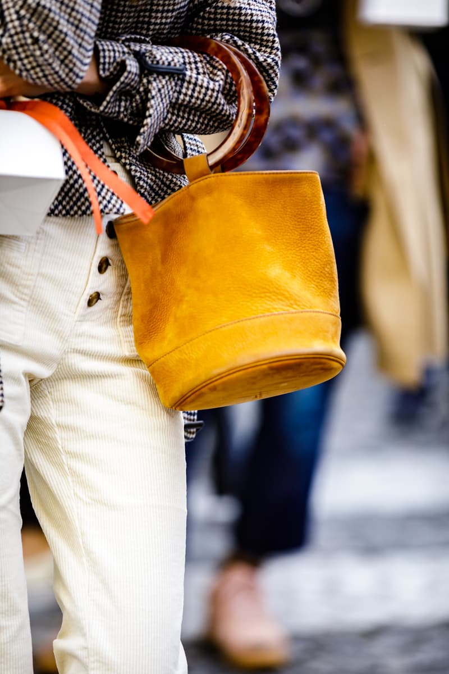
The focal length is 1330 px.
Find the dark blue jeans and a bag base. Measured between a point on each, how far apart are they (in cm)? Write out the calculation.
Dark blue jeans: pixel (287, 427), depth ~ 215.7 cm
Bag base: pixel (250, 363), depth ~ 108.2 cm
Gap across the image ~ 14.9 cm
Depth gap = 215.7 - 108.2 = 107.5 cm
Total distance = sqrt(gap across the image**2 + depth gap**2) = sqrt(14.9**2 + 107.5**2) = 108.5 cm
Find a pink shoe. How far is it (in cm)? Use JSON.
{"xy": [245, 620], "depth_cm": 206.6}
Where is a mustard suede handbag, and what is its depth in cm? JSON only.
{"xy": [233, 269], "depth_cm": 110.8}
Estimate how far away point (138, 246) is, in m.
1.158
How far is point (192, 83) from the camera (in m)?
1.139
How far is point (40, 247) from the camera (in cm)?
112.3
